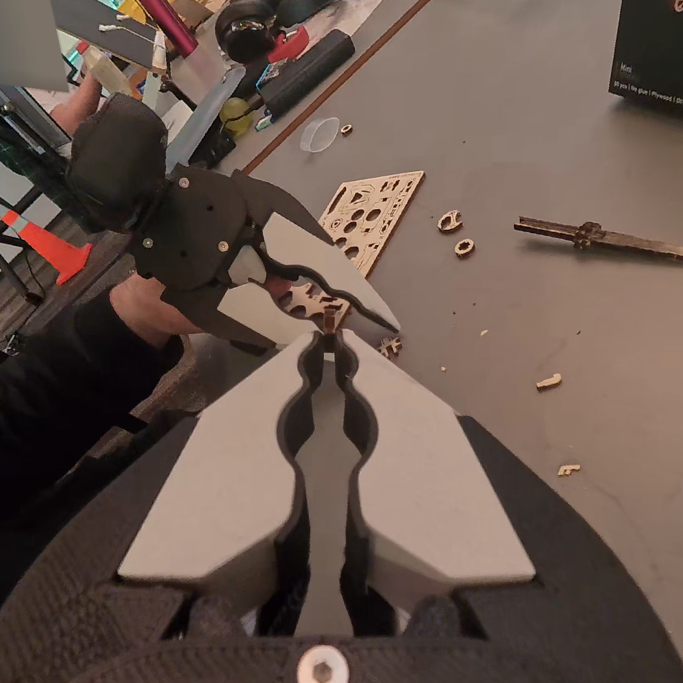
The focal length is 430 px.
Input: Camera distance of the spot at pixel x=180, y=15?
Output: I'd estimate 132.8 cm.
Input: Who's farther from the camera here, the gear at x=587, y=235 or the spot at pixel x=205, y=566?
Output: The gear at x=587, y=235 is farther.
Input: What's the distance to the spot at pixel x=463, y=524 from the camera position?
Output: Around 7.0 cm.
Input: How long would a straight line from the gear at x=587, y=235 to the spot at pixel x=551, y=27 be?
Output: approx 25.1 cm
